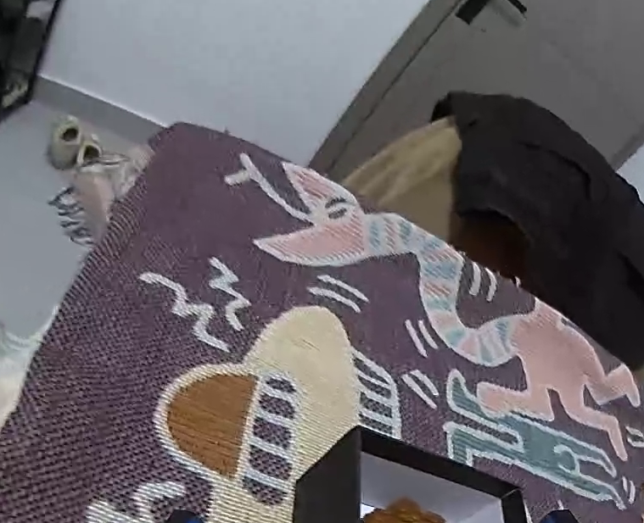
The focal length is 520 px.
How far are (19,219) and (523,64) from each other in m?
1.528

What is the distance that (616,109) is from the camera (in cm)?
155.3

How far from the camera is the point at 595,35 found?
4.618 feet

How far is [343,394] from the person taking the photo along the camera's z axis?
30.8cm

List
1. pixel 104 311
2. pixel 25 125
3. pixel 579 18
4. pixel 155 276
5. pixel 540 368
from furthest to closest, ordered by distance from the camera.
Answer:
pixel 25 125, pixel 579 18, pixel 540 368, pixel 155 276, pixel 104 311

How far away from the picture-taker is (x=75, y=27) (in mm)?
1469

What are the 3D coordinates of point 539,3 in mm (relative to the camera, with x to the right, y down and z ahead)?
(625, -830, 1374)

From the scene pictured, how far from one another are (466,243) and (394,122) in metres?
1.105

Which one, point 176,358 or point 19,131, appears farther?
point 19,131

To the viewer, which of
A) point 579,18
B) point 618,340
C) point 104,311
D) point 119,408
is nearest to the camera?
point 119,408

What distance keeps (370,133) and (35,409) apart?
1.606m

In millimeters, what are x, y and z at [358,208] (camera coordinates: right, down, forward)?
(30, -44, 436)

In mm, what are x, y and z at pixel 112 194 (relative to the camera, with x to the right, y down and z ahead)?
(-158, -56, 375)

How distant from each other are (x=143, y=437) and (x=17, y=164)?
1471 millimetres

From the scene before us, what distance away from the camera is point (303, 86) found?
5.306 feet

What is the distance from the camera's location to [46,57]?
5.009 ft

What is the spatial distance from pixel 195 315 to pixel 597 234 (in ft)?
1.976

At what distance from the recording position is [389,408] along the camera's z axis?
0.320 meters

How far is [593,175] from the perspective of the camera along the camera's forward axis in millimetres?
670

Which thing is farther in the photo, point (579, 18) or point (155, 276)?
point (579, 18)

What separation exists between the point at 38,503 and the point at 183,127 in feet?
0.994

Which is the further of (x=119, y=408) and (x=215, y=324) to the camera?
(x=215, y=324)

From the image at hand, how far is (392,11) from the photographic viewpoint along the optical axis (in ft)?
4.763
